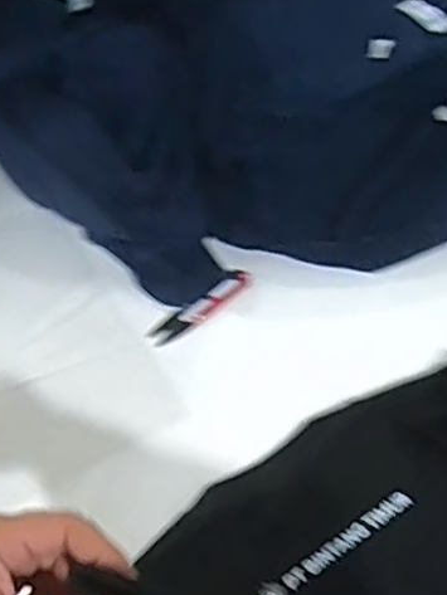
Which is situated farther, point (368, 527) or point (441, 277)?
point (441, 277)

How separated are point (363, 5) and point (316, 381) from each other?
0.440m

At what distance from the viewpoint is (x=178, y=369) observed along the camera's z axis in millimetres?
746

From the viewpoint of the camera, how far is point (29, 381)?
72.6 cm

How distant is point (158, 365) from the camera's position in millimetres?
748

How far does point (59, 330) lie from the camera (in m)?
0.752

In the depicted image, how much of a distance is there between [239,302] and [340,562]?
0.274 meters

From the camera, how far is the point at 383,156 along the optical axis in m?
0.885

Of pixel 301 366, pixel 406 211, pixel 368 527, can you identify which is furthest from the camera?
pixel 406 211

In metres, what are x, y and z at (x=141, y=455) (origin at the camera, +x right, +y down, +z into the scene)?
(-0.074, 0.143, 0.695)

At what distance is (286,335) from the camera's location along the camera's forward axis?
0.766 meters

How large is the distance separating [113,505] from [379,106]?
0.525 metres

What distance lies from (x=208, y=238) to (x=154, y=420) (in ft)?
0.627

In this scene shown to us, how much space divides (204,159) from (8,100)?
0.211m

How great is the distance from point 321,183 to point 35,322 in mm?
330

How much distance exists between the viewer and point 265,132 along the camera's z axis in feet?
2.684

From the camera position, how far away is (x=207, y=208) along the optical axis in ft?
2.553

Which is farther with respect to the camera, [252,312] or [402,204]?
[402,204]

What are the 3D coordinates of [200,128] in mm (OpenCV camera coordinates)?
(-22, -160, 765)

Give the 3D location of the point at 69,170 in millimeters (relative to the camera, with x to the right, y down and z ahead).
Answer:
(-150, -123, 776)

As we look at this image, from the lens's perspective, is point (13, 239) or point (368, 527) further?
point (13, 239)

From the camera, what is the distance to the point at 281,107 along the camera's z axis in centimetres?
84.2

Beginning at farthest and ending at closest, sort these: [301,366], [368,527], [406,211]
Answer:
[406,211] → [301,366] → [368,527]
